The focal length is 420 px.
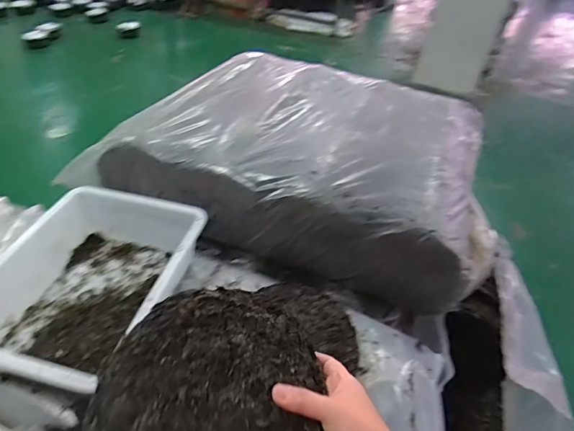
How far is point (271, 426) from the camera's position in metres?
0.384

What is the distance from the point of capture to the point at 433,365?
69.0 cm

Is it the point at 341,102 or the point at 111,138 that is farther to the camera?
the point at 341,102

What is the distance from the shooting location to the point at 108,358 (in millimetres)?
376

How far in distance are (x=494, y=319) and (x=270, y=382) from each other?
599mm

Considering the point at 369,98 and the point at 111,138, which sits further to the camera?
the point at 369,98

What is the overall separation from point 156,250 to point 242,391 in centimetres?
49.4

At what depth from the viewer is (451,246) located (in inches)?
28.64

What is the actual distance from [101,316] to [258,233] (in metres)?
0.325

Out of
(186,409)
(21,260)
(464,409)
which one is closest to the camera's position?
(186,409)

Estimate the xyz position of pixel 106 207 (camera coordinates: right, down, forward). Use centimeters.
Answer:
(-35.3, -1.6, 80.5)

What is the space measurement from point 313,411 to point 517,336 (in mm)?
589

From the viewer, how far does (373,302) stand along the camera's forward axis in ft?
2.822

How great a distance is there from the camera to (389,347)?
2.339ft

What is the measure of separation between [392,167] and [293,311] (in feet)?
1.432

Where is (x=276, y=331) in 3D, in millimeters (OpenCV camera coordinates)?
(-11, 117, 425)

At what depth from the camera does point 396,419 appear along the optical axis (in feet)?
2.076

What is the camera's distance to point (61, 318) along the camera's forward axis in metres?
0.672

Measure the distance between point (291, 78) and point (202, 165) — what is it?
0.478 m

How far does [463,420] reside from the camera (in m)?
0.842

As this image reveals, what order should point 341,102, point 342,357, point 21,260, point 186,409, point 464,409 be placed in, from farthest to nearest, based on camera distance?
point 341,102
point 464,409
point 21,260
point 342,357
point 186,409

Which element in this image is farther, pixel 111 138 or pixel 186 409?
pixel 111 138

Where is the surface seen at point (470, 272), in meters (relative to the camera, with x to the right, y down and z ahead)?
(0.317, 0.099, 0.735)
